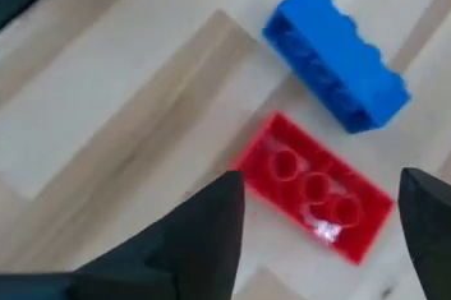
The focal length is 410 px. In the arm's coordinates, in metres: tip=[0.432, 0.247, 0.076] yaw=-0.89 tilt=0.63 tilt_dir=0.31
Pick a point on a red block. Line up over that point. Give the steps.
Red block: at (314, 189)
Spot straight below the gripper: (273, 193)
Error right in the image ≈ 0.017 m
Error up in the image ≈ 0.002 m
Image right, in the arm's axes = (cos(yaw), sin(yaw)) = (cos(-0.89), sin(-0.89)) = (0.629, -0.777)
Image up, in the arm's axes = (-sin(yaw), cos(yaw)) = (0.777, 0.629)
Move = error right * image right + error up * image up = 0.017 * (0.629, -0.777) + 0.002 * (0.777, 0.629) = (0.012, -0.012) m
New position = tip + move = (0.432, 0.247) + (0.012, -0.012) = (0.444, 0.235) m
Distance to move = sqrt(0.012^2 + (-0.012)^2) = 0.017 m
Lined up to begin with (within 0.02 m)? 0.017 < 0.02, so yes
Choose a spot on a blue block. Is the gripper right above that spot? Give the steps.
Blue block: at (335, 56)
Spot straight below the gripper: (273, 193)
Error right in the image ≈ 0.021 m
Error up in the image ≈ 0.053 m
Image right, in the arm's axes = (cos(yaw), sin(yaw)) = (cos(-0.89), sin(-0.89)) = (0.629, -0.777)
Image up, in the arm's axes = (-sin(yaw), cos(yaw)) = (0.777, 0.629)
Move = error right * image right + error up * image up = 0.021 * (0.629, -0.777) + 0.053 * (0.777, 0.629) = (0.054, 0.017) m
New position = tip + move = (0.432, 0.247) + (0.054, 0.017) = (0.486, 0.264) m
Distance to move = sqrt(0.054^2 + 0.017^2) = 0.057 m
Lined up (within 0.02 m)? 0.057 >= 0.02, so no
